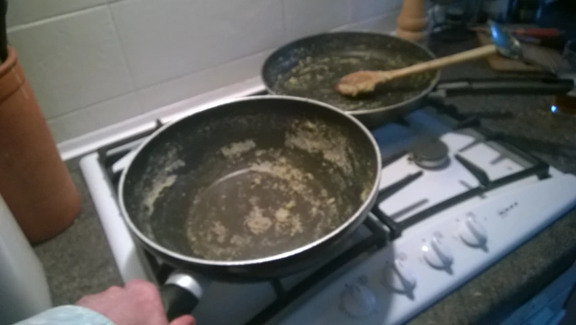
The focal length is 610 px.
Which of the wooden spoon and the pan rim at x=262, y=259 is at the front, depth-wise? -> the pan rim
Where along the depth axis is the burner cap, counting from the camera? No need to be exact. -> ~808 mm
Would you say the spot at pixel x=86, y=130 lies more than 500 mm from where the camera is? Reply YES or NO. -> YES
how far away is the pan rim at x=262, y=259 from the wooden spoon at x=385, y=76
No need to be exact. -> ~397 mm
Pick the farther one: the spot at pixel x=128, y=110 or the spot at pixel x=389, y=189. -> the spot at pixel x=128, y=110
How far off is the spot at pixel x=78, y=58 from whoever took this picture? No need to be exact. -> ~823 mm
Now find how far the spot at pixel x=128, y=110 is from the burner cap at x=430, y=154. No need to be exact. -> ~440 mm
